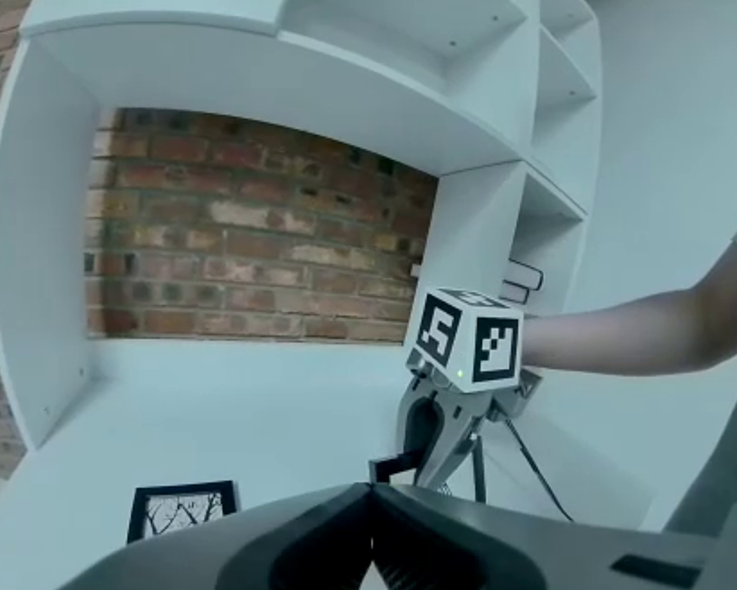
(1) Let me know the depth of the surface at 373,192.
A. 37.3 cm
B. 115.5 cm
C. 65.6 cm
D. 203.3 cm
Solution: C.
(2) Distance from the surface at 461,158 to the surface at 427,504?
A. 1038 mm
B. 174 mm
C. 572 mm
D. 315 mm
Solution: C.
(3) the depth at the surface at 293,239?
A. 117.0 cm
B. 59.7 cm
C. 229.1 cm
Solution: B.
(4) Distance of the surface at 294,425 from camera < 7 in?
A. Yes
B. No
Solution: B.
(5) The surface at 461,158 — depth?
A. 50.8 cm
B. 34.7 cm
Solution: A.
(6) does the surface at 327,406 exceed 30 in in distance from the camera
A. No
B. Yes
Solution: A.
